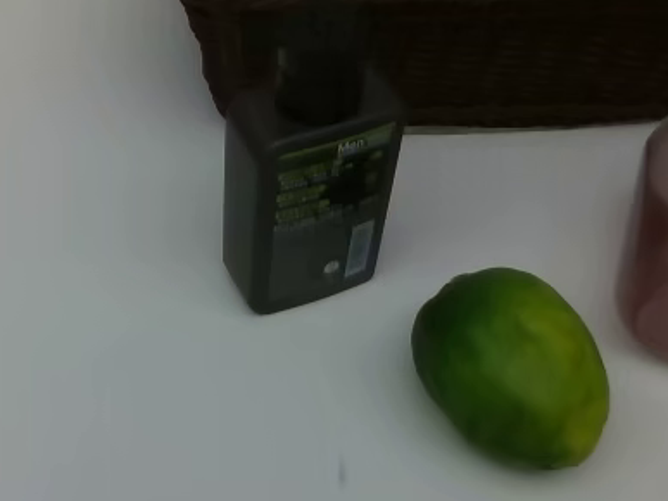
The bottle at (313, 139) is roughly 5.6 cm across.
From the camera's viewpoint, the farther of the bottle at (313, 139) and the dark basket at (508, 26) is the dark basket.
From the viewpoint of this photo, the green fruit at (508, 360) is 32.9 cm away.
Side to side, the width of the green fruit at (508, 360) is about 7.1 cm.
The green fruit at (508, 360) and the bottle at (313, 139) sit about 9.2 cm from each other.
